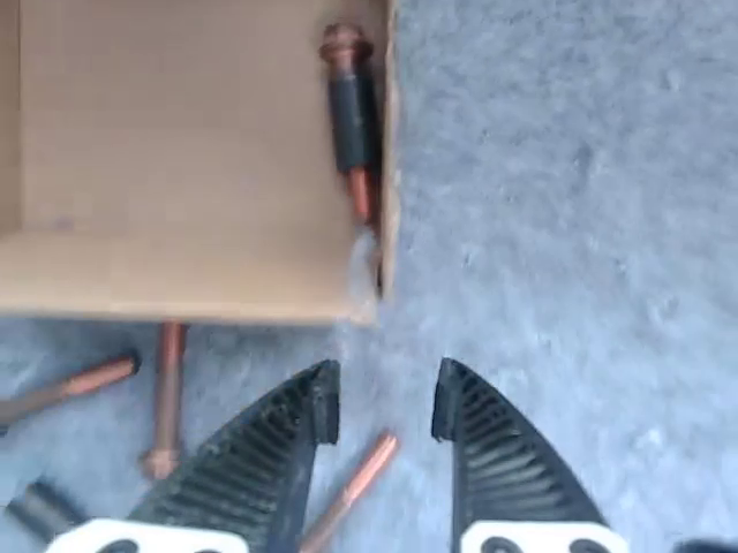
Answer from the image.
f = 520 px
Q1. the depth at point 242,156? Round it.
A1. 8 inches.

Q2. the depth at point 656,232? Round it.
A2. 8 inches.

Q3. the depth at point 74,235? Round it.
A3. 8 inches.

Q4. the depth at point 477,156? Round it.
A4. 8 inches.

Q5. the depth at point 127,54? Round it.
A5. 8 inches.

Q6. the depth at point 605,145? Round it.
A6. 8 inches.

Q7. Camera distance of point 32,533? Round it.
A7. 9 inches.

